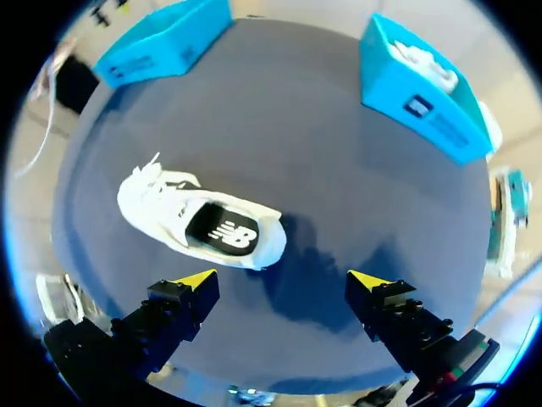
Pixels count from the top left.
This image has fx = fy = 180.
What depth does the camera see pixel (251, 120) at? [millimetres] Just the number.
281
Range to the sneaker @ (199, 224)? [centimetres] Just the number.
22.0
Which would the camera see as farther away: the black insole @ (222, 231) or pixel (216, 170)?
pixel (216, 170)
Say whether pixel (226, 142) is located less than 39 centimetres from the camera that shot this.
yes
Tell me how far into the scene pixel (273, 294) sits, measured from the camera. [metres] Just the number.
0.255
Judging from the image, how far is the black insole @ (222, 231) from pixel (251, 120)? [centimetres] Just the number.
19.4
